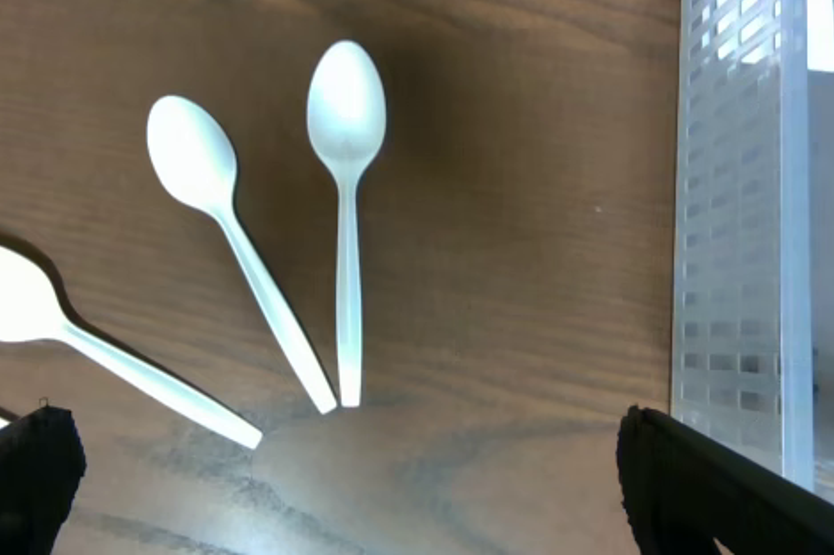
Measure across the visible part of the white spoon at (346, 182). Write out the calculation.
Physical size: about 17.0 cm
Edge pixels: (346, 41), (346, 406)
Apparent size = 406 - 41 = 365 px
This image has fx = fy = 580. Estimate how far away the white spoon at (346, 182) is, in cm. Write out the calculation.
Distance = focal length * physical size / apparent size = 580 * 17.0 / 365 = 27.0 cm
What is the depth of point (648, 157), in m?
0.283
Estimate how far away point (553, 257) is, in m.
0.273
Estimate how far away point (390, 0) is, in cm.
29.4
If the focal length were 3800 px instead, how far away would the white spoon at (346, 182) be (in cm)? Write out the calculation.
Distance = focal length * physical size / apparent size = 3800 * 17.0 / 365 = 177.0 cm
